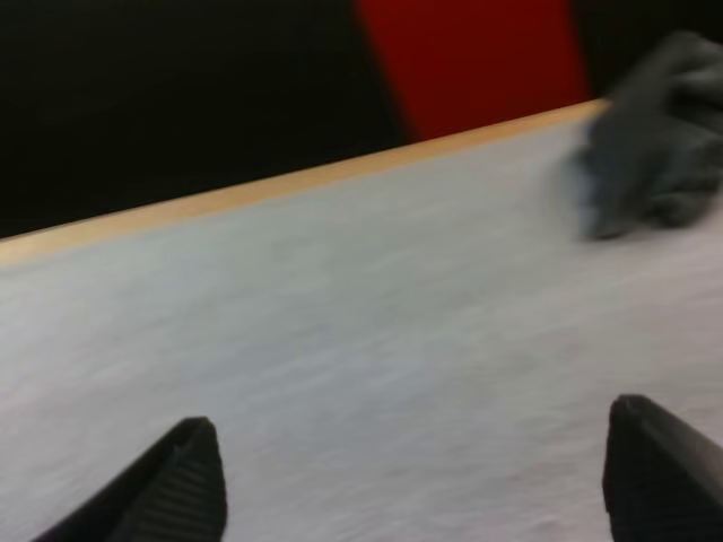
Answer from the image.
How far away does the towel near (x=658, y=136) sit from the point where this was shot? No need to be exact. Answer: 652mm
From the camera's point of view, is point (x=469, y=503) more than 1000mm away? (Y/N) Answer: N
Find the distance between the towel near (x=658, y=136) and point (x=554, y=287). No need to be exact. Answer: 201mm
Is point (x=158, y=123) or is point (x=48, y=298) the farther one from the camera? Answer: Point (x=158, y=123)
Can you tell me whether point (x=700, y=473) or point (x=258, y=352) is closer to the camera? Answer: Point (x=700, y=473)
